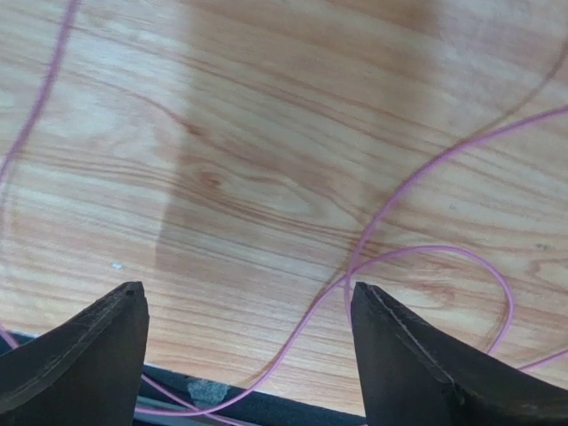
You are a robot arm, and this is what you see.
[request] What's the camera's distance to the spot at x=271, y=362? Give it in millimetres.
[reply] 179 mm.
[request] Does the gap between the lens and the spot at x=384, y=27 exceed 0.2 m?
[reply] Nope.
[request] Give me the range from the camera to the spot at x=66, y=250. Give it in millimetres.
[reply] 159 mm.
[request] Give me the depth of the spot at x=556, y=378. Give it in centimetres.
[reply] 17.7 cm.
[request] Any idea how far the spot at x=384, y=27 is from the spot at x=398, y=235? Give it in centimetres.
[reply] 5.5 cm.
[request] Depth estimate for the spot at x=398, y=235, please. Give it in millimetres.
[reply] 153 mm.
